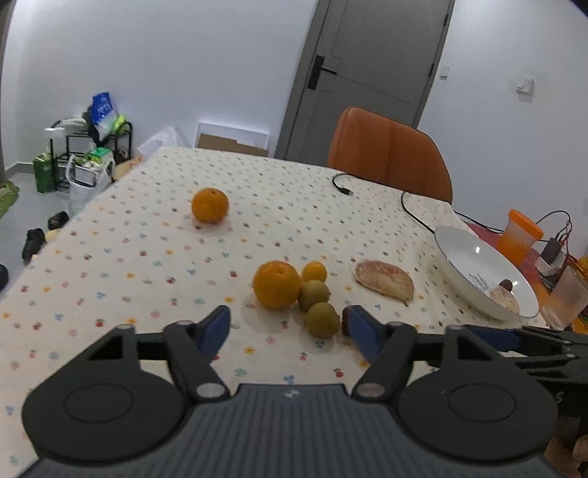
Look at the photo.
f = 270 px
foreground pick, the orange chair vs the lone orange ... The lone orange.
the lone orange width across ... 4.2 centimetres.
depth to the orange-lidded cup ... 43.4 centimetres.
the dotted tablecloth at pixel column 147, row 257 depth ... 22.6 centimetres.
